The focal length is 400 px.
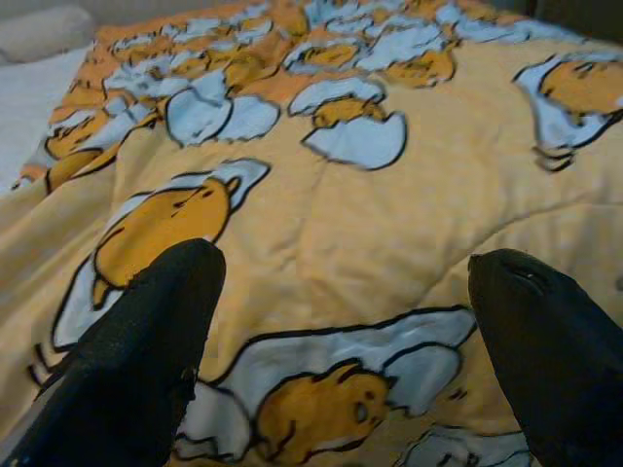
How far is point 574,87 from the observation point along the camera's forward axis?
1.549ft

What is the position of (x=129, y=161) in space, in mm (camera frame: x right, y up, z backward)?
(-228, 92, -486)

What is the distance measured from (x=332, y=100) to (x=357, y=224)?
0.846 feet

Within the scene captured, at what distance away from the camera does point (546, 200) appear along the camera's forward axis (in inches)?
14.67

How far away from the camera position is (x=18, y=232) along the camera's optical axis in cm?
37.8

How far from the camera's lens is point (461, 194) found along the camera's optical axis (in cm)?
37.9

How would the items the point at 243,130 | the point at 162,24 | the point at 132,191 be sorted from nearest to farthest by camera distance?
the point at 132,191
the point at 243,130
the point at 162,24

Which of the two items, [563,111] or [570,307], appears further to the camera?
[563,111]

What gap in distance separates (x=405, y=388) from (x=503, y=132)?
29.0 centimetres

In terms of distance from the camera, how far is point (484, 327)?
0.097m

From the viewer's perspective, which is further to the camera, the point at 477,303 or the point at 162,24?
the point at 162,24

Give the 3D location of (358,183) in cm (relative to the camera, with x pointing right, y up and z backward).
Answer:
(4.3, 5.4, -40.6)

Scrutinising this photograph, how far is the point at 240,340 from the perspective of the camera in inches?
12.98

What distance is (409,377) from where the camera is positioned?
0.370m

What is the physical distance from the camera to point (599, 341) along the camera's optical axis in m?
0.063

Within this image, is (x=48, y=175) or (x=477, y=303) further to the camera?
(x=48, y=175)

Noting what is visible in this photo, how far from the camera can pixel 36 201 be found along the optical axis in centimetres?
41.4

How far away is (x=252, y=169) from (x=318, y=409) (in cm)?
25.8

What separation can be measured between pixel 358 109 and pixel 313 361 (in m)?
0.334

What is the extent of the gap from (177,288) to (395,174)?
361 mm

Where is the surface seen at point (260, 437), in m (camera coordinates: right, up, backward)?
(-0.050, -0.179, -0.357)

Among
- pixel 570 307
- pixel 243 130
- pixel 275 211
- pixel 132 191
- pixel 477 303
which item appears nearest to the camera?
pixel 570 307

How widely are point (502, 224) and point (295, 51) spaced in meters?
0.581
